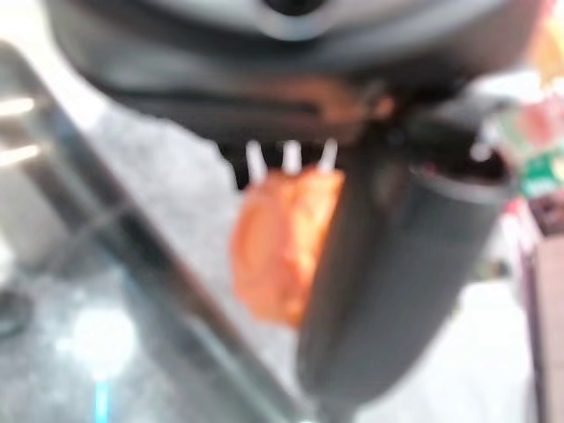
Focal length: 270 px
Checking point x=48, y=92 against point x=277, y=224, the farther from the camera turns out to be point x=48, y=92.
Checking point x=340, y=82 against point x=40, y=85, the farther from the camera turns out to be point x=40, y=85.
Checking point x=314, y=321 against point x=241, y=369, the farther from the camera turns out to be point x=241, y=369.
From where the picture was taken, point x=81, y=235 is about 15 cm away.
The straight-line distance between point x=314, y=321 and point x=48, y=92 is 19 cm.
The distance from point x=40, y=85 to point x=81, y=235 is 9 cm.
